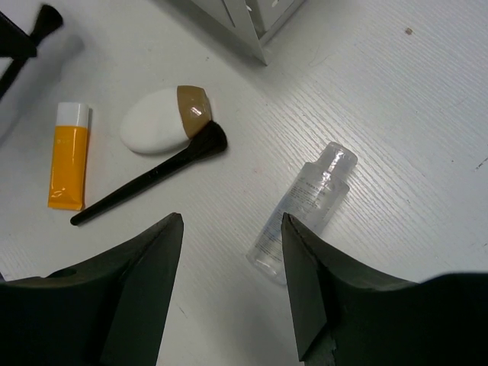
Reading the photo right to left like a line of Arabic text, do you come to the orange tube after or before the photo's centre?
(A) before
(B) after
B

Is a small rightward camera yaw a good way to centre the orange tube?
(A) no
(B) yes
A

